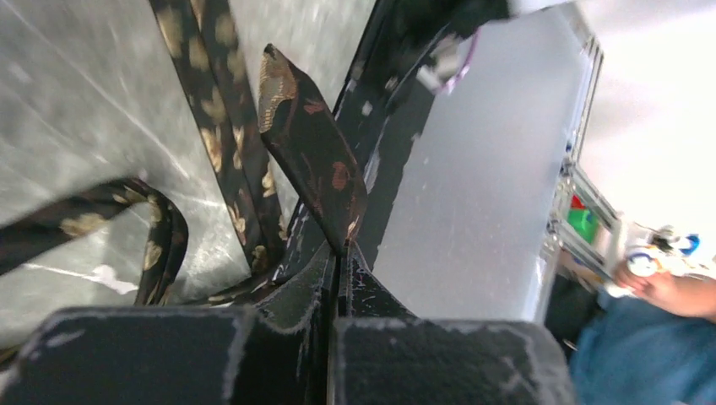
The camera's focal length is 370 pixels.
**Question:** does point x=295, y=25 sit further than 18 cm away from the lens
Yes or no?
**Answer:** Yes

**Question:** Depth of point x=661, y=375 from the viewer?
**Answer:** 78.2 cm

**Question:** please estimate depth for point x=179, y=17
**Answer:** 29.2 cm

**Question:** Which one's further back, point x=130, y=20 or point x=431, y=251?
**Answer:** Point x=431, y=251

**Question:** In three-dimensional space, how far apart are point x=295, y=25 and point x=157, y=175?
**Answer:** 19.3 cm

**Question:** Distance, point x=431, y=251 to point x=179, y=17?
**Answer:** 38.0 cm

